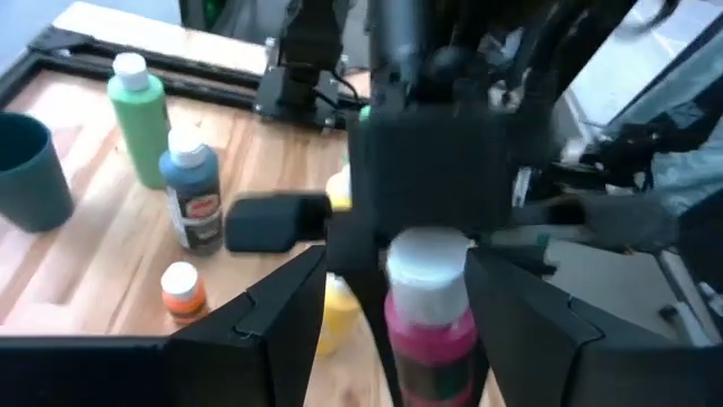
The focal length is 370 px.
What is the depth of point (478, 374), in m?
0.148
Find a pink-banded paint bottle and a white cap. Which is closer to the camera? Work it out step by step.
Pink-banded paint bottle: pixel (433, 331), depth ~ 12.0 cm
White cap: pixel (129, 62), depth ~ 34.9 cm
Compare the depths: 12.0 < 34.9
Answer: pink-banded paint bottle
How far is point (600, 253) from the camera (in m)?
1.816
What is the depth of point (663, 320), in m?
1.645
